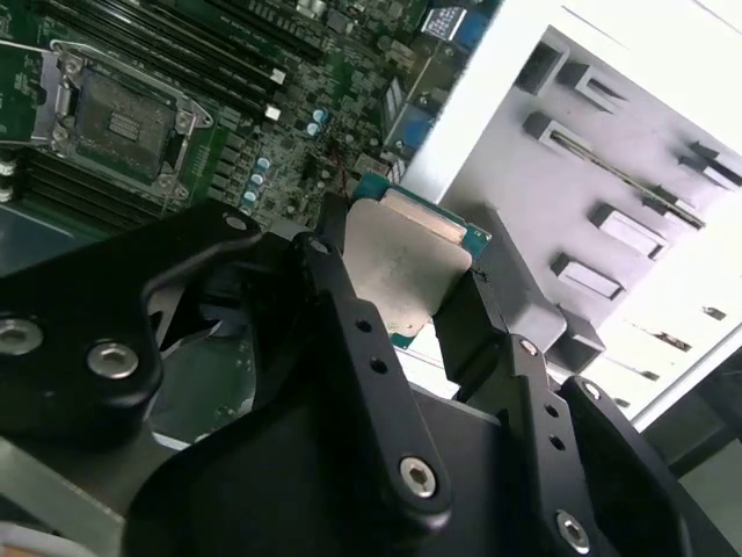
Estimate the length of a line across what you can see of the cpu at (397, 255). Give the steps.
Actual span ≈ 4.1 cm
Opposite edges: (346, 217), (446, 293)
Span in pixels = √((446 - 346)² + (293 - 217)²) = 126 px
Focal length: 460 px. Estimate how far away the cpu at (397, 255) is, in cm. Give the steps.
Depth = focal length · actual span / span in pixels = 460 · 4.1 / 126 = 15.0 cm
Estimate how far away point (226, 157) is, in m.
0.305
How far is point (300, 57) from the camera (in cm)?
27.9
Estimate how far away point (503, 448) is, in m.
0.085
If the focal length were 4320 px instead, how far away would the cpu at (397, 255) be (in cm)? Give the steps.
Depth = focal length · actual span / span in pixels = 4320 · 4.1 / 126 = 140.6 cm
